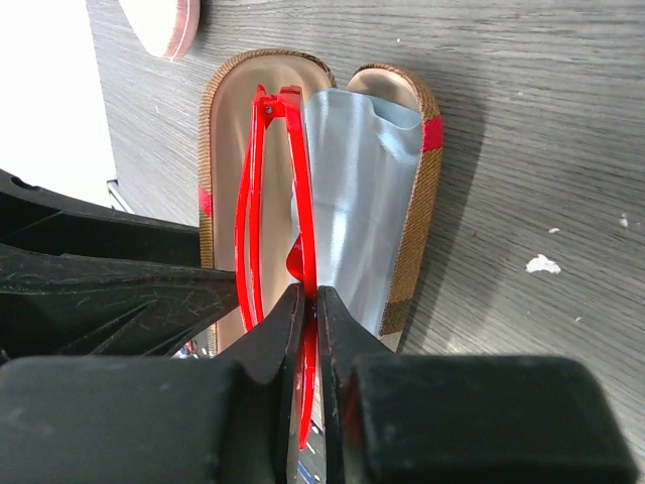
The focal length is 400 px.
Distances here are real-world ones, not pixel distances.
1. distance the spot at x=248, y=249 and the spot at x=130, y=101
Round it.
Around 39cm.
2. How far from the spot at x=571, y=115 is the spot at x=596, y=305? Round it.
Around 6cm.
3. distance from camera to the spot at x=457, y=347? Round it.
Around 17cm.
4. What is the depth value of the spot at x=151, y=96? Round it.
Around 38cm.
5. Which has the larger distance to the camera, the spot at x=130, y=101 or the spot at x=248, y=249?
The spot at x=130, y=101.
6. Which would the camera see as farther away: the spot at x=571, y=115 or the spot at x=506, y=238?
The spot at x=506, y=238.
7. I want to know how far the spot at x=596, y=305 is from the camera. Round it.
Around 12cm.
